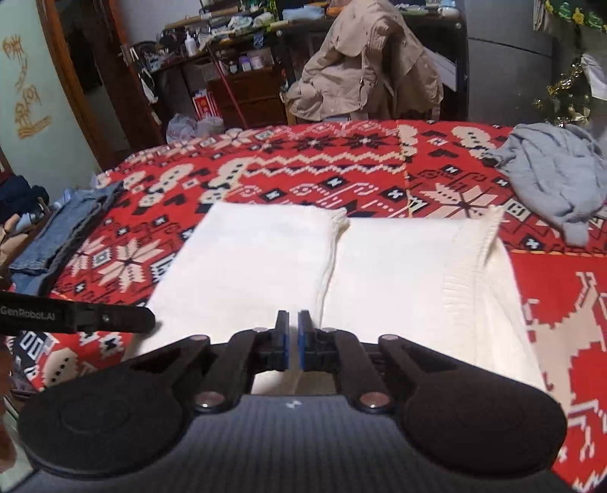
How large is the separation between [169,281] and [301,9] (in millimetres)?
1518

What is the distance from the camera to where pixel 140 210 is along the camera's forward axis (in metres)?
0.385

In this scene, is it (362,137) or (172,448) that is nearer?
(172,448)

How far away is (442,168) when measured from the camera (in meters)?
0.303

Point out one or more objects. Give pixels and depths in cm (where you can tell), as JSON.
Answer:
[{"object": "grey garment", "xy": [558, 178]}, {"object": "white garment", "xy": [379, 273], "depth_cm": 19.2}, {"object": "jeans", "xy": [65, 231], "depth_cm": 34.8}]

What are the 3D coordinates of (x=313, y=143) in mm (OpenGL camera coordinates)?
(34, 166, -420)

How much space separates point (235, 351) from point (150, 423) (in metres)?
0.039

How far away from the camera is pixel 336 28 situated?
766 millimetres

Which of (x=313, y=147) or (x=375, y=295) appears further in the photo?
(x=313, y=147)

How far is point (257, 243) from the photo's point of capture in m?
0.225

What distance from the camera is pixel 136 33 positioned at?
5.363ft

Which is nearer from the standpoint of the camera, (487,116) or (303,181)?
(303,181)

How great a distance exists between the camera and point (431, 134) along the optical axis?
0.378 metres

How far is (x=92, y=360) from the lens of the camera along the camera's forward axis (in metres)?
0.203

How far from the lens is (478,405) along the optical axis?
0.146ft

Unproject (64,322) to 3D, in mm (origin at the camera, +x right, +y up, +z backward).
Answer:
(-135, -44, -122)

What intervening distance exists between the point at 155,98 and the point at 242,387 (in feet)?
7.495

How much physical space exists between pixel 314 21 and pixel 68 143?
64.11 inches
